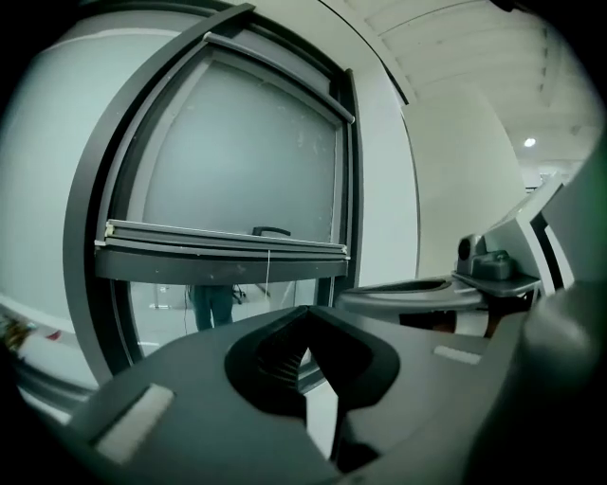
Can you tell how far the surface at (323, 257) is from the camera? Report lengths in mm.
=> 598 mm.
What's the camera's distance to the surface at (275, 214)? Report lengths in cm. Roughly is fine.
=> 56 cm.
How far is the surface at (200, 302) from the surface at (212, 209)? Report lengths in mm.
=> 331 mm.
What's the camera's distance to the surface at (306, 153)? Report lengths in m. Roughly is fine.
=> 0.63 m.
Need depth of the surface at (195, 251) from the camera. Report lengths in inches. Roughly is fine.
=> 13 in.
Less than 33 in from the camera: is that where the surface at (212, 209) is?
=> Yes.
